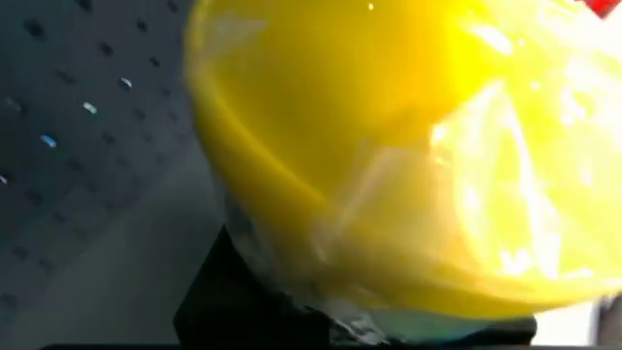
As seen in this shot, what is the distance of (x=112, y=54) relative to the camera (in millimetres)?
182

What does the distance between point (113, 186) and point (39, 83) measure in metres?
0.09

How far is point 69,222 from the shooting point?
204 millimetres

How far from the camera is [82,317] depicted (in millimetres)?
199

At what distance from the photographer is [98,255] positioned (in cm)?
22.0

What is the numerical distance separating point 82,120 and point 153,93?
0.05 meters

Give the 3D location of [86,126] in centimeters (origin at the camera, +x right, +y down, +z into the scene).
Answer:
(-13.2, -2.9, 18.7)

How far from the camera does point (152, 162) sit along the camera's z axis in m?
0.25

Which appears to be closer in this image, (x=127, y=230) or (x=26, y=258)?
(x=26, y=258)

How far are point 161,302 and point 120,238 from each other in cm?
5.8

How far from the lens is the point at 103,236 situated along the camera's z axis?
0.746 feet

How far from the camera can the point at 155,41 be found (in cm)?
20.7

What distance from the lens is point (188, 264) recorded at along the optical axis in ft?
0.73

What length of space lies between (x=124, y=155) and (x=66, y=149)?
0.04 meters

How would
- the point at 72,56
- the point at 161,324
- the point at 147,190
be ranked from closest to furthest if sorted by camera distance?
the point at 72,56 < the point at 161,324 < the point at 147,190

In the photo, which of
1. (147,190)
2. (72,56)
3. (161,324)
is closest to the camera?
(72,56)

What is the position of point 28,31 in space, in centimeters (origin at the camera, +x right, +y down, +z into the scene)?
(-12.4, -6.3, 14.1)

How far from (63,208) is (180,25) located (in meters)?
0.14

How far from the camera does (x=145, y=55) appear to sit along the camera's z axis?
204 millimetres

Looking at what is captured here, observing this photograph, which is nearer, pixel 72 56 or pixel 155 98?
pixel 72 56

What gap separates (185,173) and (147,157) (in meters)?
0.03

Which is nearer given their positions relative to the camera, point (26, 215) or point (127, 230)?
point (26, 215)

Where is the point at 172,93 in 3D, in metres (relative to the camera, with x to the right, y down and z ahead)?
(-0.104, -0.061, 0.240)
